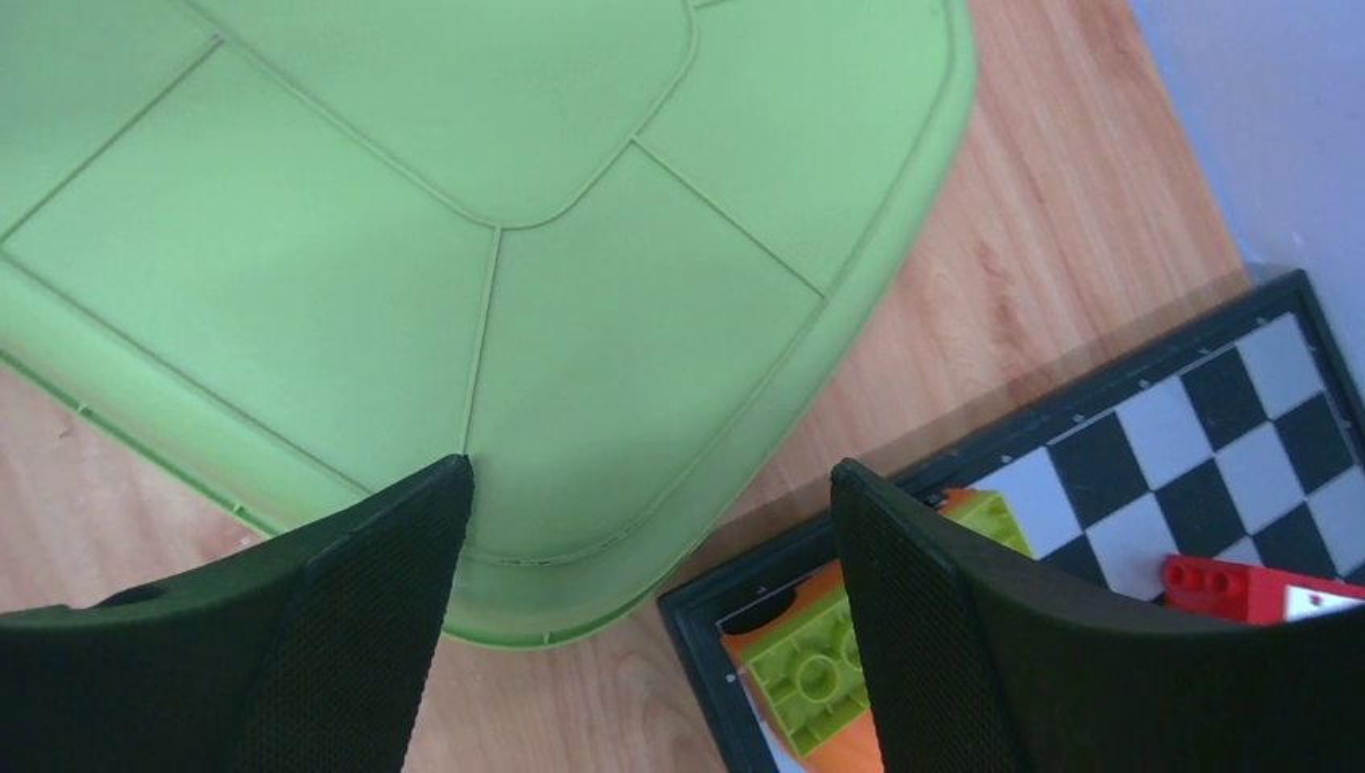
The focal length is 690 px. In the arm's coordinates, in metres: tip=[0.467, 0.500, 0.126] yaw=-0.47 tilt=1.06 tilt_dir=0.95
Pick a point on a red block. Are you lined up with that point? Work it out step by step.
Red block: pixel (1220, 588)
Where the gripper would land, going straight down: (639, 475)
Gap right in the image ≈ 0.220 m
Gap up in the image ≈ -0.038 m
Image right, in the arm's axes = (cos(yaw), sin(yaw)) = (cos(-0.47), sin(-0.47)) = (0.892, -0.453)
Image up, in the arm's axes = (-sin(yaw), cos(yaw)) = (0.453, 0.892)
Move = gap right * image right + gap up * image up = 0.220 * (0.892, -0.453) + (-0.038) * (0.453, 0.892) = (0.179, -0.134) m
Goal = tip + move = (0.467, 0.500) + (0.179, -0.134) = (0.646, 0.366) m
Distance to move = sqrt(0.179^2 + (-0.134)^2) = 0.224 m
Lined up (within 0.02 m)? 0.224 >= 0.02, so no
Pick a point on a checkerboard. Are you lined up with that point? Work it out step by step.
Checkerboard: pixel (1211, 471)
Where the gripper would land, going straight down: (639, 475)
Gap right in the image ≈ 0.247 m
Gap up in the image ≈ 0.006 m
Image right, in the arm's axes = (cos(yaw), sin(yaw)) = (cos(-0.47), sin(-0.47)) = (0.892, -0.453)
Image up, in the arm's axes = (-sin(yaw), cos(yaw)) = (0.453, 0.892)
Move = gap right * image right + gap up * image up = 0.247 * (0.892, -0.453) + 0.006 * (0.453, 0.892) = (0.223, -0.107) m
Goal = tip + move = (0.467, 0.500) + (0.223, -0.107) = (0.690, 0.393) m
Distance to move = sqrt(0.223^2 + (-0.107)^2) = 0.247 m
Lined up (within 0.02 m)? 0.247 >= 0.02, so no
